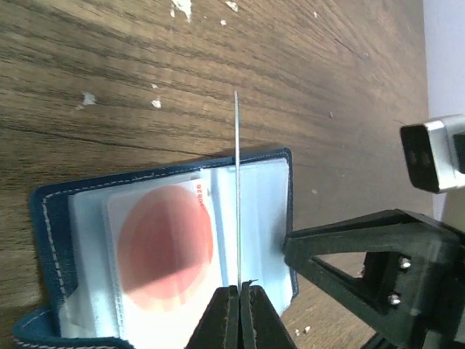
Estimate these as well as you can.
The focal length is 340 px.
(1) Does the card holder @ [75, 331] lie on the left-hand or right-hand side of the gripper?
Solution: Left.
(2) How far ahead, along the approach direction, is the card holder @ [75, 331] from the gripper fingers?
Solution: Roughly 1.2 centimeters.
